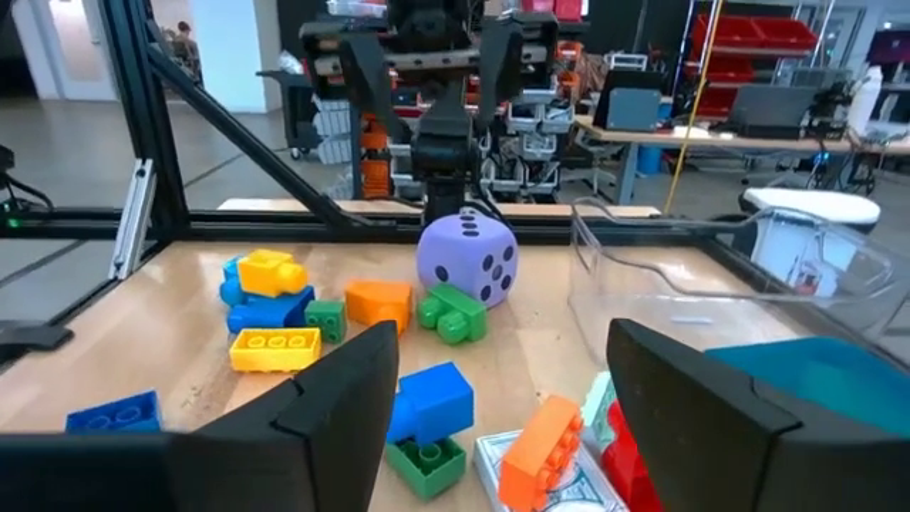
What lateral correction lines the TCP up with the green brick at 431,467 (cm)?
Left: 2.6 centimetres
Required end-effector translation to the orange brick at 545,447 (cm)?
Right: 3.6 centimetres; down: 12.6 centimetres; forward: 9.9 centimetres
How far forward of the tool tip is the green brick at 431,467, along the tool axis (cm)?
About 11.5 centimetres
How far does the arm still need to advance before the fingertips are even with the purple die (cm)?
About 31.9 centimetres
